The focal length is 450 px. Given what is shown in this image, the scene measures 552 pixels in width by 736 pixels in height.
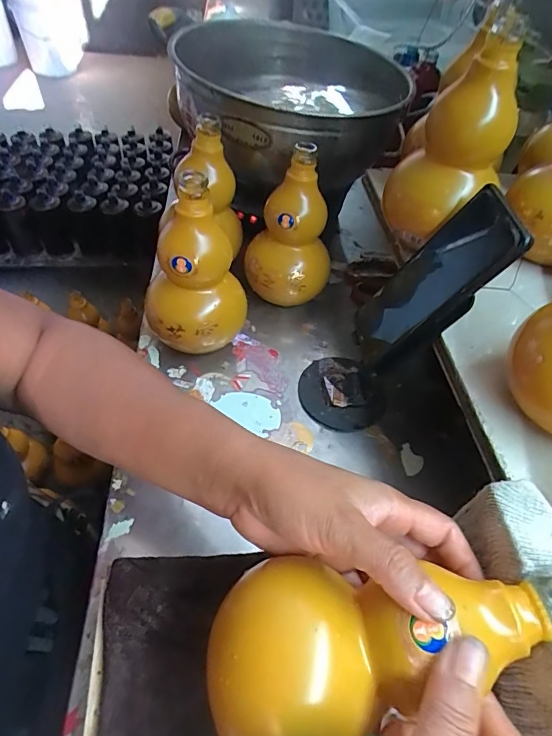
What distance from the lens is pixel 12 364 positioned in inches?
12.09

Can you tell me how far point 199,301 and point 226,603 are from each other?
0.27 meters

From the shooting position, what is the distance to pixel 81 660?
0.30m

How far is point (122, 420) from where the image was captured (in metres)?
0.29

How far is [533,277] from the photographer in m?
0.43

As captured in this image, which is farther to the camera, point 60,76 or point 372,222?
point 60,76

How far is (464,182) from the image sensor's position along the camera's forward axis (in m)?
0.38

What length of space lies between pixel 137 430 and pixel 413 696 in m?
0.21

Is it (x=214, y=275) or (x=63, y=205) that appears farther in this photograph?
(x=63, y=205)

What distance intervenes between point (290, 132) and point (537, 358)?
1.180 feet

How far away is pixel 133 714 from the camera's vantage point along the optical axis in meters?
0.26

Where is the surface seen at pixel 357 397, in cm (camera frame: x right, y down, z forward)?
(8.4, 3.0, 46.3)

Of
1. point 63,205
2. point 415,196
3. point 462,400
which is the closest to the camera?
point 462,400

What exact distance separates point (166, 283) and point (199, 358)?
85 millimetres

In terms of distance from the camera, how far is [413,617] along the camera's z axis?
0.668 ft

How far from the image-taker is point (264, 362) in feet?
1.61

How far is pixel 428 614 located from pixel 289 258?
387 mm

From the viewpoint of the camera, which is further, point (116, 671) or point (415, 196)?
point (415, 196)

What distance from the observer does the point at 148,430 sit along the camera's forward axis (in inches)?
11.39

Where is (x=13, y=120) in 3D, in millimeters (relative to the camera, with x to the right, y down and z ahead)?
(-1262, -1193, 2159)

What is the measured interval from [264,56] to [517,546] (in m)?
0.68

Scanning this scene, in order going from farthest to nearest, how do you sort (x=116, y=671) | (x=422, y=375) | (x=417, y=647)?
(x=422, y=375)
(x=116, y=671)
(x=417, y=647)

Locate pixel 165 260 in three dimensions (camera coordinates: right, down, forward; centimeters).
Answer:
(-10.0, -9.8, 40.5)
